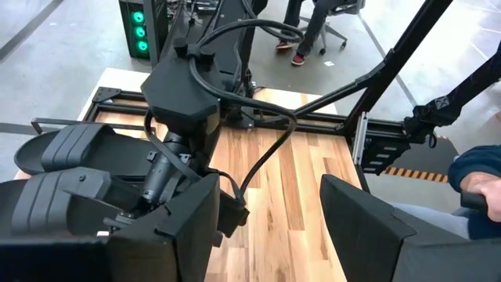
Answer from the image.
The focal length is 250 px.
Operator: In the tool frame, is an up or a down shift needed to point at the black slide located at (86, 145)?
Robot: down
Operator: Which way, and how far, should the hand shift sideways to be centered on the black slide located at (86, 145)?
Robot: left 10.5 in
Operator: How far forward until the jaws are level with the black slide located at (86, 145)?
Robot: roughly 10.4 in
